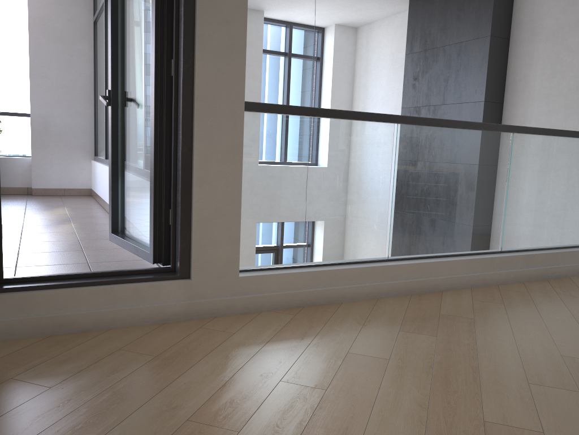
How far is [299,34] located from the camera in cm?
870

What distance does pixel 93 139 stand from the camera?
276 inches

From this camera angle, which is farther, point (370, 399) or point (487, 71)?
point (487, 71)

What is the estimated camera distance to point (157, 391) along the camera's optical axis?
176 centimetres

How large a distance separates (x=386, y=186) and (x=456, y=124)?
0.64 metres

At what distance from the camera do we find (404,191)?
3.14 m

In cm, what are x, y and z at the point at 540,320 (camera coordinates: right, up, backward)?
(137, -56, -274)

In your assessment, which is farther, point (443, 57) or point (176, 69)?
point (443, 57)

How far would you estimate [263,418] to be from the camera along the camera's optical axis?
1.62 m

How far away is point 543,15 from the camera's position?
216 inches

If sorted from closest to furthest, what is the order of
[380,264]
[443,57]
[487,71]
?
[380,264] → [487,71] → [443,57]

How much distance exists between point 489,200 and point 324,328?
1717mm

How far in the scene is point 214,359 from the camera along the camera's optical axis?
80.7 inches

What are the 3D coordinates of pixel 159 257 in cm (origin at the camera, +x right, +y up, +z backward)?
(-68, -21, -262)

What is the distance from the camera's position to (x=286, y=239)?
2808 mm

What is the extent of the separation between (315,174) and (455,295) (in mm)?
1212

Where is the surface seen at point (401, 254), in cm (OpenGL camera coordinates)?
(71, -23, -319)

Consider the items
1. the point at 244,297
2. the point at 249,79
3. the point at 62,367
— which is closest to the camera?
the point at 62,367

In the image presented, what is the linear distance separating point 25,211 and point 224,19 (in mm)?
3903

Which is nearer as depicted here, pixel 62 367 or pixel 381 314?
pixel 62 367

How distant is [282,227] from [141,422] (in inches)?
55.9

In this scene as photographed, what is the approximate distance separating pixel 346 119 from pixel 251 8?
561cm

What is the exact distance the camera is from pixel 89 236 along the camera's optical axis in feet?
13.3
